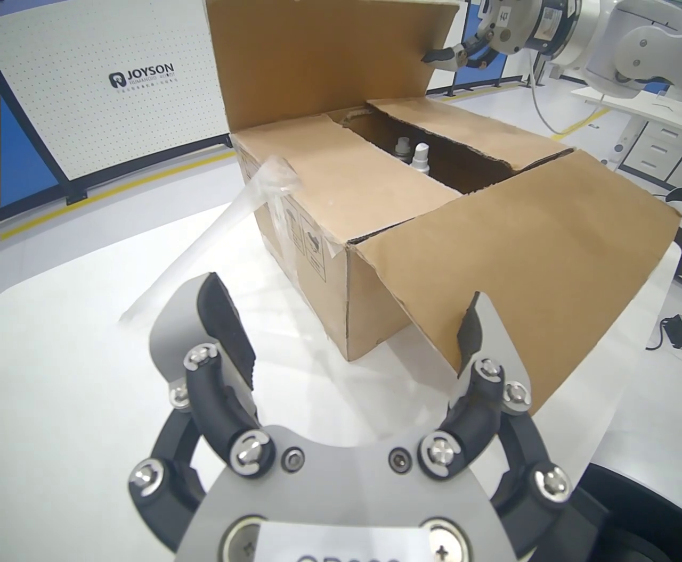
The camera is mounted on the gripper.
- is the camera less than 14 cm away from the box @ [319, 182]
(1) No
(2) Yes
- (1)
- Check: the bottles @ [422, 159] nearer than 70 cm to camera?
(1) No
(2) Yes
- (2)
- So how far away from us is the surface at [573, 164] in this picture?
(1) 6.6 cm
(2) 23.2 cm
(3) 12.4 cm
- (2)
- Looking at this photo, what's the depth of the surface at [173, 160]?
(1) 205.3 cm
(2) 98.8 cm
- (1)
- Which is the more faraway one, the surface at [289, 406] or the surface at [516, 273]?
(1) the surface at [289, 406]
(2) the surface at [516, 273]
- (1)
